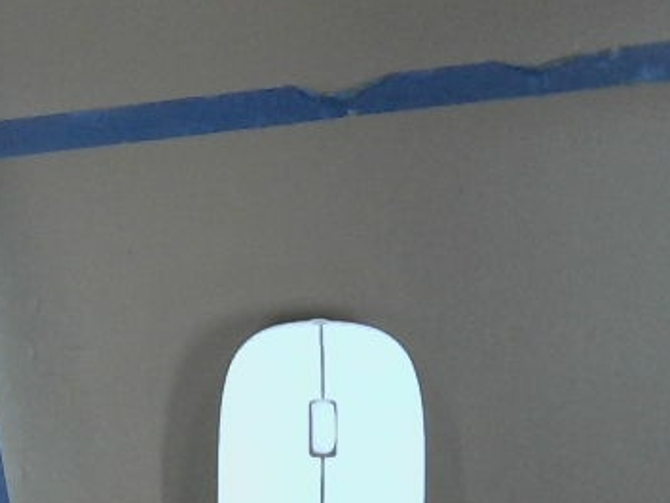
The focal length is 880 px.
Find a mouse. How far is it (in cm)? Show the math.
Location: (321, 416)
Edges: (217, 500), (424, 500)
Apparent size = 424 − 217 = 207 px
Physical size ≈ 5.7 cm
Distance from the camera = focal length × physical size / apparent size = 880 × 5.7 / 207 = 24.2 cm
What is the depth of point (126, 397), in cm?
26.1
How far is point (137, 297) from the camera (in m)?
0.253
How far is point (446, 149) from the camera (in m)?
0.239
